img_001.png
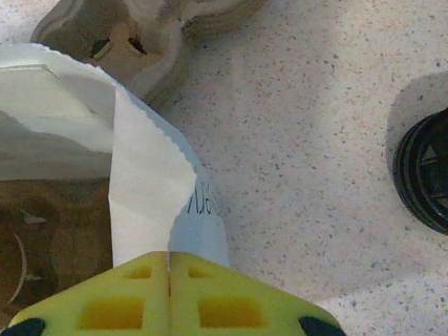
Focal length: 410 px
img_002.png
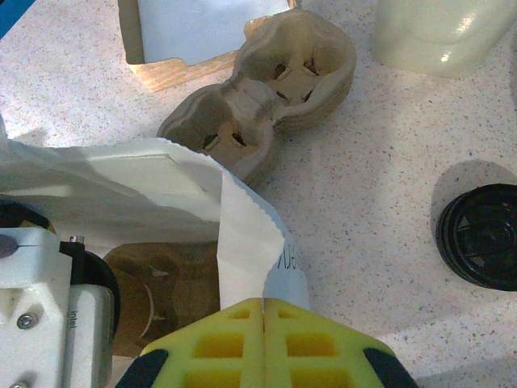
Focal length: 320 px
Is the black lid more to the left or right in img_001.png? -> Right.
